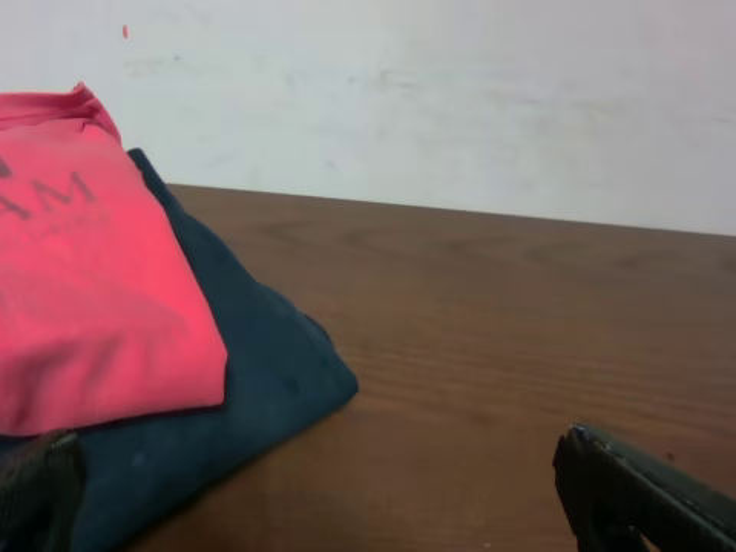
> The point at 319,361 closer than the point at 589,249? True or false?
True
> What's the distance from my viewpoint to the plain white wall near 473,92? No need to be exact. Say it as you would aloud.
Five hundred sixty millimetres
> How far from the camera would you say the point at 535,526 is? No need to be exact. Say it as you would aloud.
Two hundred seventy-nine millimetres
